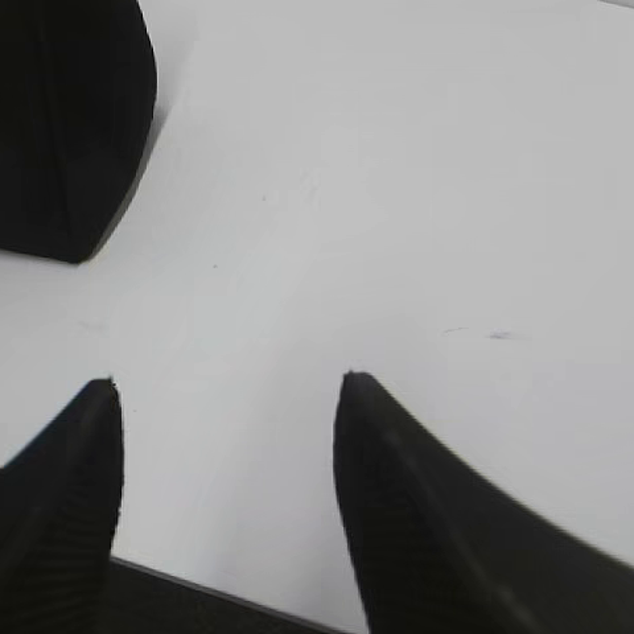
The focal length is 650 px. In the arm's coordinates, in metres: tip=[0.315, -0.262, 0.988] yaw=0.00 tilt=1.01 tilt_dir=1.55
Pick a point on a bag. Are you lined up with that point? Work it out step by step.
Bag: pixel (23, 164)
Where the gripper would land if lowered vertically: (211, 601)
Gap right in the picture ≈ -0.100 m
Gap up in the picture ≈ 0.201 m
Picture right, in the arm's axes = (cos(yaw), sin(yaw)) = (cos(0.00), sin(0.00)) = (1.000, 0.000)
Picture up, in the arm's axes = (-sin(yaw), cos(yaw)) = (0.000, 1.000)
Move = gap right × picture right + gap up × picture up = -0.100 × (1.000, 0.000) + 0.201 × (0.000, 1.000) = (-0.100, 0.201) m
Target = tip + move = (0.315, -0.262) + (-0.100, 0.201) = (0.215, -0.061) m
Distance to move = √((-0.100)² + 0.201²) = 0.225 m
Lined up (within 0.02 m)? 0.225 ≥ 0.02, so no
